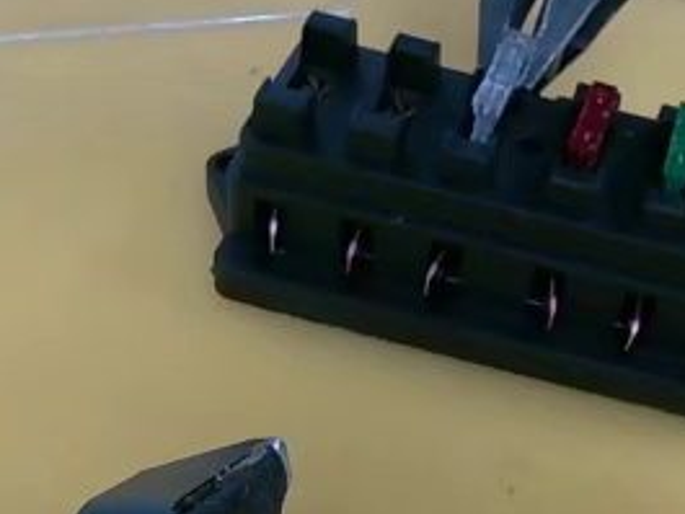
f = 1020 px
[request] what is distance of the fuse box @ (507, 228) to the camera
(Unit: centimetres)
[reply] 17.0
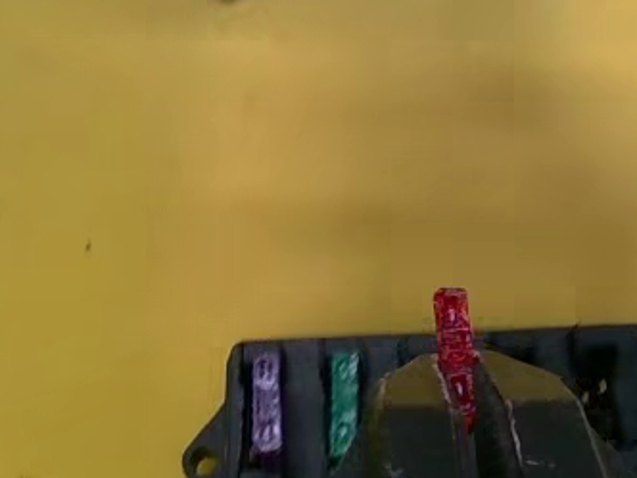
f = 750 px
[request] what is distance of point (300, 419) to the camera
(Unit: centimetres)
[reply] 13.6
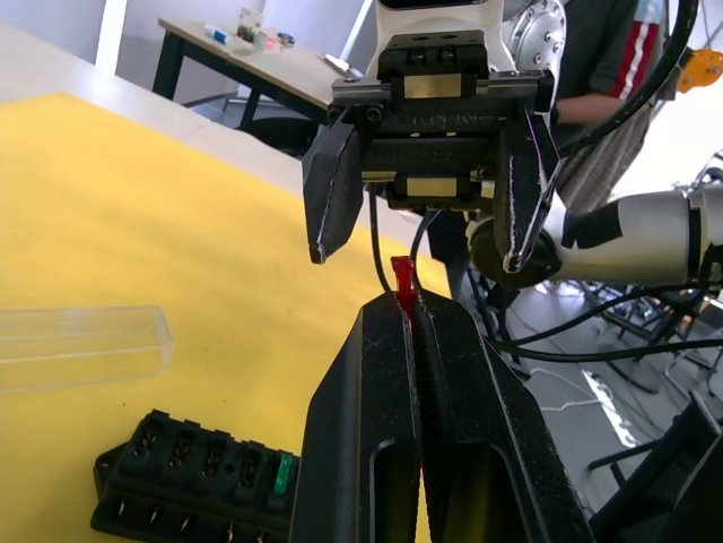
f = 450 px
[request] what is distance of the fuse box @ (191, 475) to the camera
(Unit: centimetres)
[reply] 18.8
